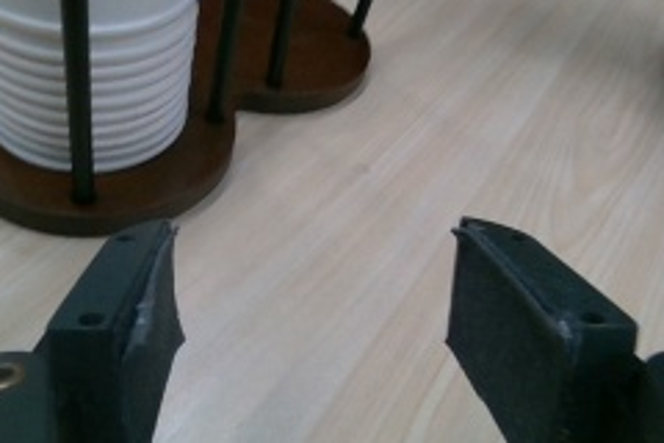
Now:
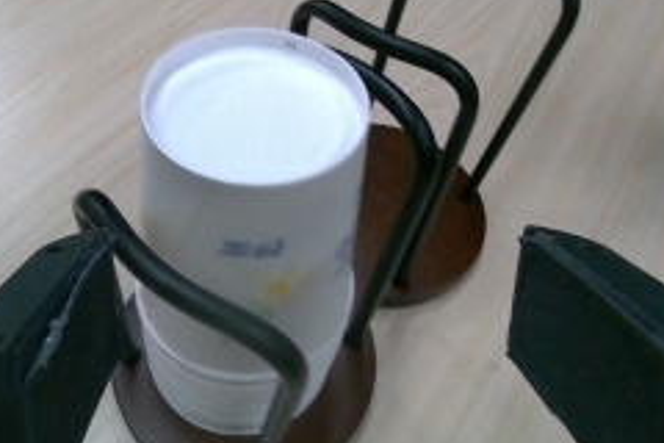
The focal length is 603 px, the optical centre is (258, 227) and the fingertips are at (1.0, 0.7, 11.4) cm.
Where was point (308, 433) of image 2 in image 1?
[146, 176]
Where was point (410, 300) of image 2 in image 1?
[283, 103]
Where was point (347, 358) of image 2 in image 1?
[202, 129]
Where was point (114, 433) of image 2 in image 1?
out of view
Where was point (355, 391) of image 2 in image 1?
[205, 154]
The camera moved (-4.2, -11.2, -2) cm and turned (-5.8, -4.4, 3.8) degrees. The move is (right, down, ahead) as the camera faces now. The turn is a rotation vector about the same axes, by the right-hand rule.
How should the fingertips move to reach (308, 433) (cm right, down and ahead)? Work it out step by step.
Same point in image 1: (146, 176)
Lens distortion: small
With the camera's turn undone = (146, 176) rotated by (5.8, 4.4, -3.8) degrees = (187, 121)
Disparity in y = 121 - 433 = -312 px
Pixels from centre = 121 - 227 = -106 px
Depth = (focal length · move down - pixels from centre · move ahead) / disparity = (603 · (-11.2) - (-106) · (-2)) / (-312) = (-6753.6 - 212) / (-312) = -6965.6 / (-312) = 22.3 cm
Right of the camera = (x - centre x) · depth / focal length = (308 - 258) · 22.3 / 603 = 1.8 cm
Down from the camera = (y - centre y) · depth / focal length = (433 - 227) · 22.3 / 603 = 7.6 cm
From the fingertips = (right, down, depth) - fingertips = (1.8, 7.6, 22.3) - (1.0, 0.7, 11.4) = (0.8, 6.9, 10.9) cm
Would the fingertips close on that exact spot? no
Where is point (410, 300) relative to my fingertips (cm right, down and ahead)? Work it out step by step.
Same point in image 1: (283, 103)
Lens distortion: small
With the camera's turn undone = (283, 103) rotated by (5.8, 4.4, -3.8) degrees = (320, 34)
Disparity in y = 34 - 300 = -266 px
Pixels from centre = 34 - 227 = -193 px
Depth = (focal length · move down - pixels from centre · move ahead) / disparity = (603 · (-11.2) - (-193) · (-2)) / (-266) = (-6753.6 - 386) / (-266) = -7139.6 / (-266) = 26.8 cm
Right of the camera = (x - centre x) · depth / focal length = (410 - 258) · 26.8 / 603 = 6.8 cm
Down from the camera = (y - centre y) · depth / focal length = (300 - 227) · 26.8 / 603 = 3.2 cm
From the fingertips = (right, down, depth) - fingertips = (6.8, 3.2, 26.8) - (1.0, 0.7, 11.4) = (5.8, 2.5, 15.4) cm
Would the fingertips close on that exact spot? no
